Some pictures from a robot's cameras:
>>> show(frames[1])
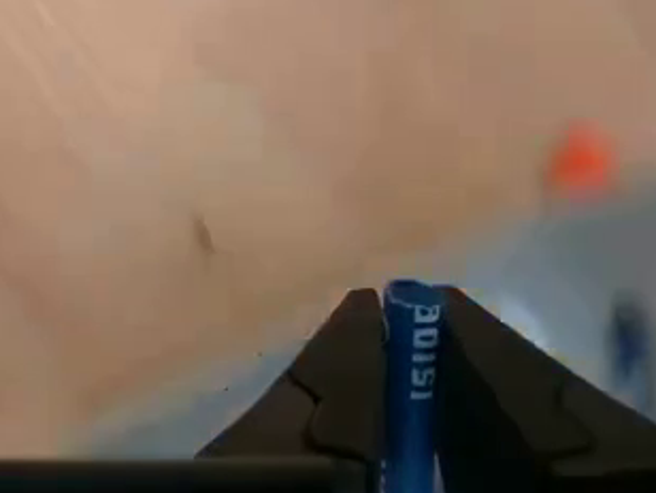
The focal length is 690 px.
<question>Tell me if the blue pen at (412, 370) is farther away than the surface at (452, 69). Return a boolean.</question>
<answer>false</answer>
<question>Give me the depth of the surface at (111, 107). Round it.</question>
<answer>About 8 in from the camera.</answer>
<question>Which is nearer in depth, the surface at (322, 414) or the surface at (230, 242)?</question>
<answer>The surface at (322, 414) is closer.</answer>
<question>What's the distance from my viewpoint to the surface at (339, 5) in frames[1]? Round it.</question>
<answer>About 8 in from the camera.</answer>
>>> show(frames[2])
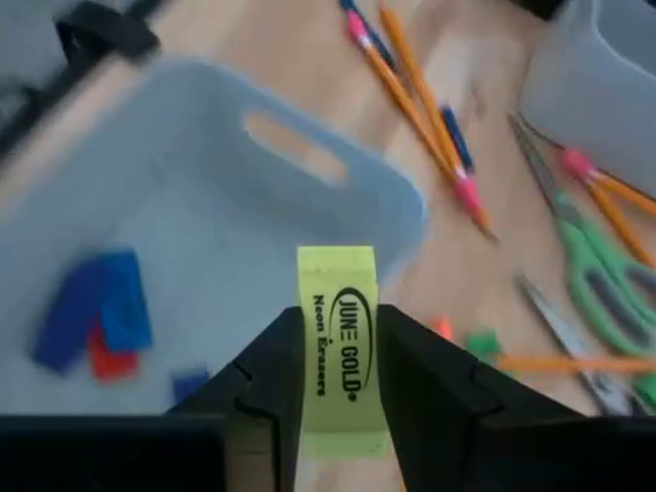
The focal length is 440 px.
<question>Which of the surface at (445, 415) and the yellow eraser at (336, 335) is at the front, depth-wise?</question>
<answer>The surface at (445, 415) is nearer.</answer>
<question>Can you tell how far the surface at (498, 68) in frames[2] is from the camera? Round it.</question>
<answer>Close to 15 in.</answer>
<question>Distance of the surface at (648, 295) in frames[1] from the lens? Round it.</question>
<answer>Somewhere near 9 in.</answer>
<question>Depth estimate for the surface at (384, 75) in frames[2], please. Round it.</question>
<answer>13 in from the camera.</answer>
